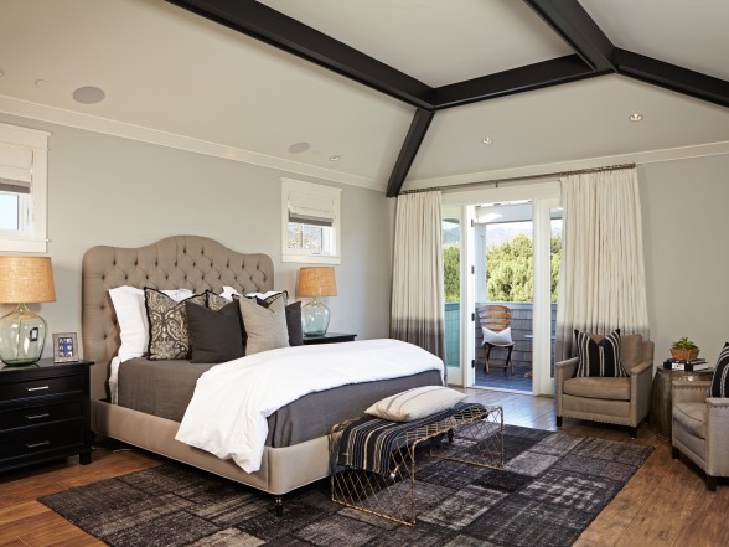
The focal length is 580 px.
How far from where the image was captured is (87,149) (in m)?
4.52

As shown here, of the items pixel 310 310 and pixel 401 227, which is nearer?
pixel 310 310

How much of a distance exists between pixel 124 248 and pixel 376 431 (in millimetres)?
2749

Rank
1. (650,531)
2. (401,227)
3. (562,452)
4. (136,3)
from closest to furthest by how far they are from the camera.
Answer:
(650,531) → (136,3) → (562,452) → (401,227)

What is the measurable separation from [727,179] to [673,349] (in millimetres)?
1750

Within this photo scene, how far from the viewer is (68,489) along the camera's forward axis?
3.51 m

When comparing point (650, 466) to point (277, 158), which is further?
point (277, 158)

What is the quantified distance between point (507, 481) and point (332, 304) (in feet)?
11.5

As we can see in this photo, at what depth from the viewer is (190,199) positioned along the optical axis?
5282 mm

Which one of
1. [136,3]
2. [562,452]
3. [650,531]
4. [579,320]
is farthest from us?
[579,320]

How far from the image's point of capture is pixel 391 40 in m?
4.58

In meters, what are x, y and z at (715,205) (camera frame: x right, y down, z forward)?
(3.26, -0.63, 5.48)

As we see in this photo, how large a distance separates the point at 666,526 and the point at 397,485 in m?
1.45

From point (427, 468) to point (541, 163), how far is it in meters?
3.88

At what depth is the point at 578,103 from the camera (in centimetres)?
538

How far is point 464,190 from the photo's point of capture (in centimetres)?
710

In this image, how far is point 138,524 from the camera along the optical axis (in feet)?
9.83

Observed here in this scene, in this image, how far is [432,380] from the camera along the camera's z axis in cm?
443

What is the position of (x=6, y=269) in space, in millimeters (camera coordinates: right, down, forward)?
(-2285, -24, 3695)

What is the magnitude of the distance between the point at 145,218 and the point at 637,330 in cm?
467

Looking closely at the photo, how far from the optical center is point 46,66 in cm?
389

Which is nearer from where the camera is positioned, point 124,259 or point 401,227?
point 124,259

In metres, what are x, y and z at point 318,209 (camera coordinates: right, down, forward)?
(-0.53, -0.73, 6.61)
